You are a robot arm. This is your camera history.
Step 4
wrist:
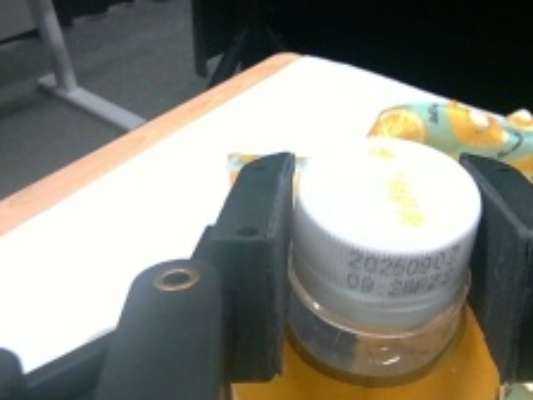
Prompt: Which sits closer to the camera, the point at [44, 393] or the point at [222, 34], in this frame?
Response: The point at [44, 393].

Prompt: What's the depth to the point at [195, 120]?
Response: 55.4 centimetres.

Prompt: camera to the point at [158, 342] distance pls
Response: 6.3 centimetres.

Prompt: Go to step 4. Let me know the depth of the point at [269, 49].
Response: 162.9 centimetres.

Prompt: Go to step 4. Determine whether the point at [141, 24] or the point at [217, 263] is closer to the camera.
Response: The point at [217, 263].

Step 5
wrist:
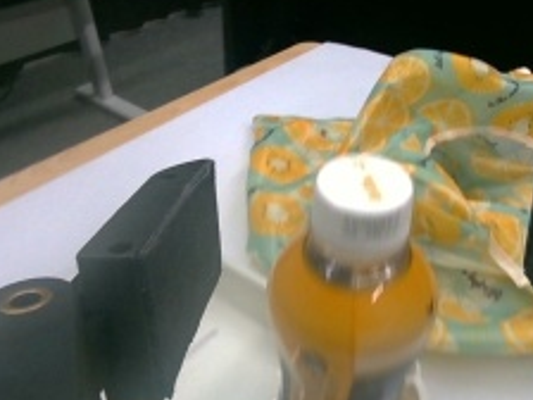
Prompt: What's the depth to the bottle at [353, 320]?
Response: 15.6 centimetres.

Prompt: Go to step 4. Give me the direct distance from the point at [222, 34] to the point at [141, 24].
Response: 96.2 centimetres.

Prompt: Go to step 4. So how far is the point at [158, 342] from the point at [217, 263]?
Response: 1.8 centimetres.

